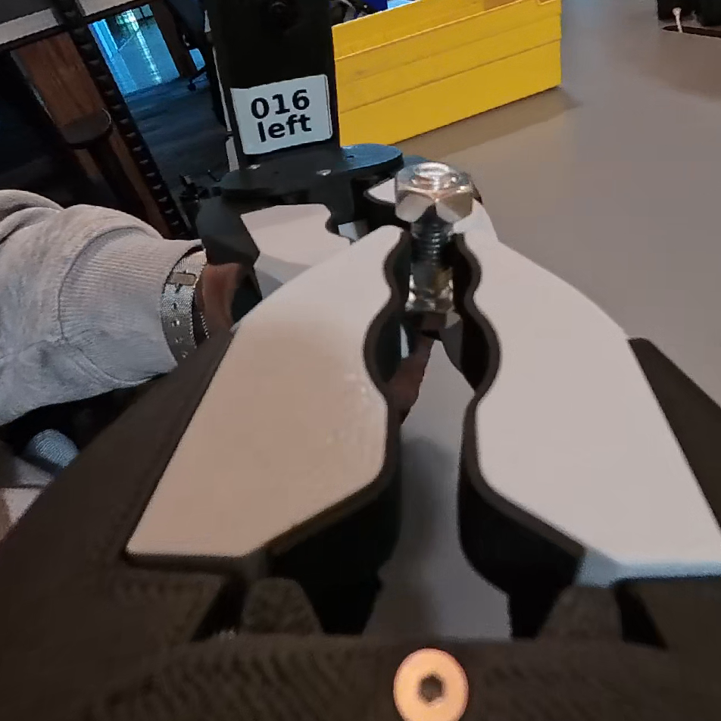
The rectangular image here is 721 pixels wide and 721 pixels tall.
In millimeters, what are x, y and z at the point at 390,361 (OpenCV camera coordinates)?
(6, -1, 104)

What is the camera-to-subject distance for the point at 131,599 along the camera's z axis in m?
0.07

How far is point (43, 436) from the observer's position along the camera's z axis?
403 millimetres

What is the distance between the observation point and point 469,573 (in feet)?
0.76

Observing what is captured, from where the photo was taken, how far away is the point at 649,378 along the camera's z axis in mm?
85

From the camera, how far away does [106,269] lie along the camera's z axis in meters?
0.33

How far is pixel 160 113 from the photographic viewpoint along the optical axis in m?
4.60

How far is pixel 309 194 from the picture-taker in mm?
217

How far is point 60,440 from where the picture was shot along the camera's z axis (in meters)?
0.41

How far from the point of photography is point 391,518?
0.268 feet
